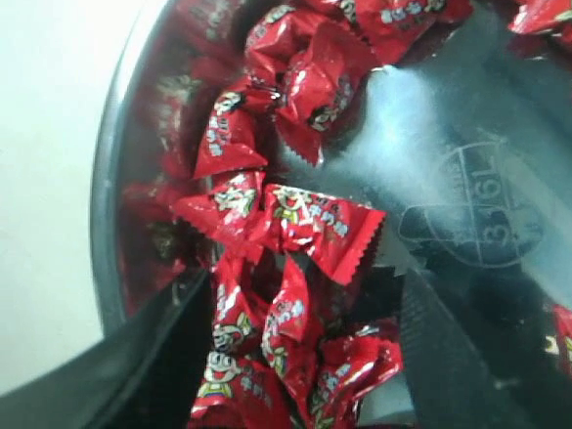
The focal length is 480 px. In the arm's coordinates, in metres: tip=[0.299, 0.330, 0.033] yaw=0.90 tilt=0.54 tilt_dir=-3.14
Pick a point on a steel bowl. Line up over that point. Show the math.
Steel bowl: pixel (469, 205)
Where the gripper would land: (337, 286)
Gap right in the image: about 0.036 m
Gap up in the image: about 0.025 m
Image right, in the arm's axes = (cos(yaw), sin(yaw)) = (cos(0.90), sin(0.90)) = (0.622, 0.783)
Image up, in the arm's axes = (-sin(yaw), cos(yaw)) = (-0.783, 0.622)
Move = gap right * image right + gap up * image up = 0.036 * (0.622, 0.783) + 0.025 * (-0.783, 0.622) = (0.003, 0.044) m
Target = tip + move = (0.299, 0.330) + (0.003, 0.044) = (0.302, 0.374) m
Length of the move = sqrt(0.003^2 + 0.044^2) = 0.044 m
Lined up to begin with (within 0.02 m)? 0.044 >= 0.02, so no
